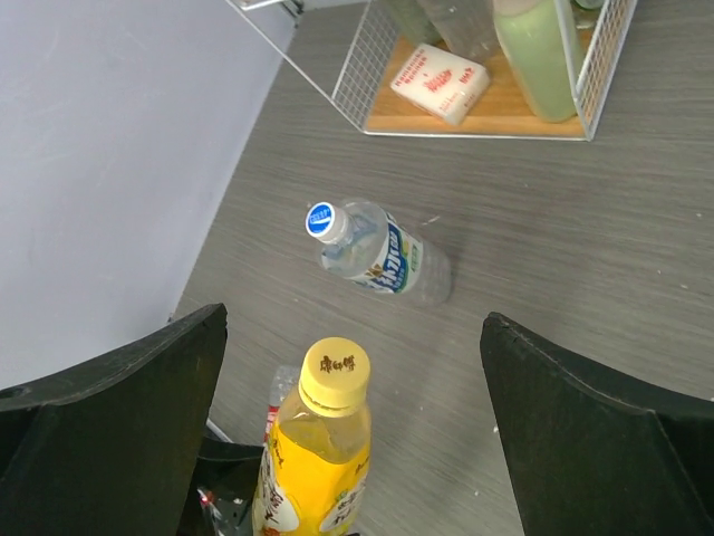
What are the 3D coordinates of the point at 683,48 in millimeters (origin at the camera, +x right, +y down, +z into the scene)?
(309, -208, 412)

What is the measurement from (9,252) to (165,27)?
16.54 inches

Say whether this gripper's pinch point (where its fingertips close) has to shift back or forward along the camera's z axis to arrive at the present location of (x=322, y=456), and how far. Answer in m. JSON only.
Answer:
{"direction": "forward", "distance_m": 0.056}

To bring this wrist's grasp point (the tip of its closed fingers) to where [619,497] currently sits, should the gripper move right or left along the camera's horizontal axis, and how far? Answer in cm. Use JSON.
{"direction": "right", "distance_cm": 4.5}

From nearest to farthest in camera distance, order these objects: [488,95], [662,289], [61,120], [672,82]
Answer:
[662,289] < [672,82] < [488,95] < [61,120]

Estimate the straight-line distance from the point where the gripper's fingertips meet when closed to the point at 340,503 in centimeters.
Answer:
13.3

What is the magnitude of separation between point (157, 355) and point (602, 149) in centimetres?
45.9

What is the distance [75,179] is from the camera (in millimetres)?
666

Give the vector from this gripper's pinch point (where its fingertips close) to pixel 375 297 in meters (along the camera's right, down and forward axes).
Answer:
(0.023, 0.019, 0.388)

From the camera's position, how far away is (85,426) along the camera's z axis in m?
0.07

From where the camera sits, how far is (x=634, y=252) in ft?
1.28

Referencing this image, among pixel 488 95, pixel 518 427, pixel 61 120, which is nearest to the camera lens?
pixel 518 427

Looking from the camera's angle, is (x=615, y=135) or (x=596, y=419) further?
(x=615, y=135)

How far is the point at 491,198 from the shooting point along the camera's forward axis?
19.07 inches

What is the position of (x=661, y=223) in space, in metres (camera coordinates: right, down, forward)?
(0.269, -0.039, 0.384)

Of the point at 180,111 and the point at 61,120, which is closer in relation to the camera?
the point at 61,120

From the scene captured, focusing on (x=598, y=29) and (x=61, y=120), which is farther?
(x=61, y=120)

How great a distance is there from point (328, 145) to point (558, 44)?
36.8 cm

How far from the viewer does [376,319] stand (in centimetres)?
52.8

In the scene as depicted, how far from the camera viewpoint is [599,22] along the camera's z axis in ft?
1.24

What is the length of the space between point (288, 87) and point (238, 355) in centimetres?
46.1

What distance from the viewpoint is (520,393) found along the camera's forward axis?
4.40 inches

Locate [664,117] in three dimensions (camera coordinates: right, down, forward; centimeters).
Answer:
(28.7, -14.0, 40.5)

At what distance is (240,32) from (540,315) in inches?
27.92

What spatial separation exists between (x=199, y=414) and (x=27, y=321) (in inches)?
28.48

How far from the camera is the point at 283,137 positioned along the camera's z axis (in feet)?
2.39

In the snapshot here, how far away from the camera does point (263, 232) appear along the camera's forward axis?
0.69m
